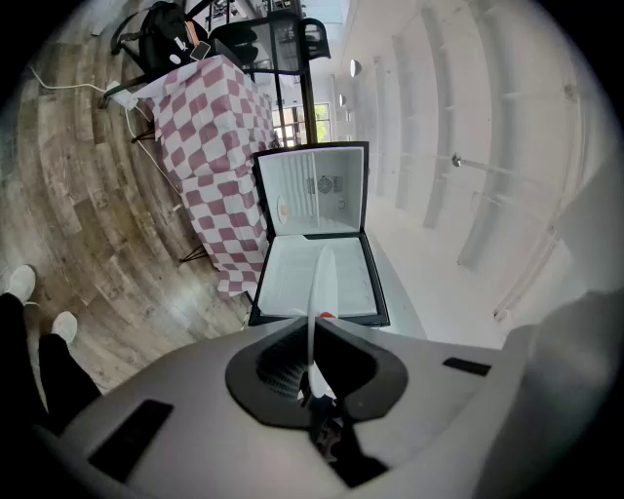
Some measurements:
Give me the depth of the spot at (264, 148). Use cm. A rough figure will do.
Roughly 67 centimeters.

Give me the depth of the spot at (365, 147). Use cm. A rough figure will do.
Roughly 48 centimeters.

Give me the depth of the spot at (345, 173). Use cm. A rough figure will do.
Roughly 72 centimeters.

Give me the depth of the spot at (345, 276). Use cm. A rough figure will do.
Roughly 52 centimeters.

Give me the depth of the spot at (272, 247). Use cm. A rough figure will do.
Roughly 59 centimeters.

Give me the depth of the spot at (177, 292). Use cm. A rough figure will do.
Roughly 83 centimeters.

